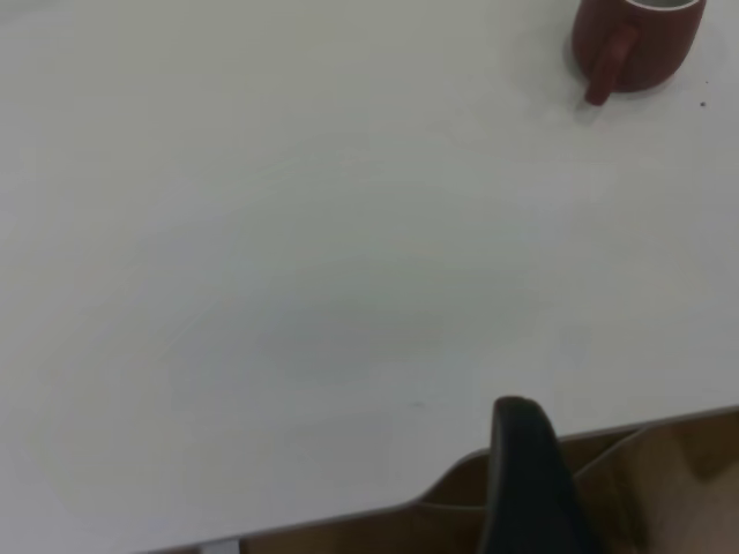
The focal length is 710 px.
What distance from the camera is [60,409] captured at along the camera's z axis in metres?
0.476

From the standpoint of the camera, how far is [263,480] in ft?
1.484

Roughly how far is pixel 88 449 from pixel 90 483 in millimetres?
22

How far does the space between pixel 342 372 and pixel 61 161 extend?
0.285 m

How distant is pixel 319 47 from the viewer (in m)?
0.602

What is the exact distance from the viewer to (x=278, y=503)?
44.6 centimetres

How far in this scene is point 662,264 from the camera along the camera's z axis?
0.507 metres

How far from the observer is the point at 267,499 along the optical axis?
44.7 centimetres

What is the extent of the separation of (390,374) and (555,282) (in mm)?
136

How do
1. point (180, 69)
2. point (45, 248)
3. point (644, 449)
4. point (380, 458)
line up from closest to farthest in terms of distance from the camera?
point (380, 458) < point (45, 248) < point (180, 69) < point (644, 449)

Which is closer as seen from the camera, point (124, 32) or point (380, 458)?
point (380, 458)

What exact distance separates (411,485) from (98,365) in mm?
228

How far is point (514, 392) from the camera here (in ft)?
1.545

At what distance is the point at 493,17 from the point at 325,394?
1.174ft

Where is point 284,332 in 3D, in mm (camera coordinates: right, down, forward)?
(-65, 33, 494)

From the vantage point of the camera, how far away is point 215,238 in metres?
0.527

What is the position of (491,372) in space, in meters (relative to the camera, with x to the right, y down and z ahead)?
(0.077, 0.059, 0.477)

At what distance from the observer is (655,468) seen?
4.163ft

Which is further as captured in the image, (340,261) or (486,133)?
(486,133)

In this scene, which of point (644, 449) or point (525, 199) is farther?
point (644, 449)

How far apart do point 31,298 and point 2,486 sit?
132 mm

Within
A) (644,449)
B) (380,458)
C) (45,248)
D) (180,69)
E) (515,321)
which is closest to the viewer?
(380,458)

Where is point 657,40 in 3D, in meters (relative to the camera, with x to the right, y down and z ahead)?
(0.200, -0.175, 0.510)
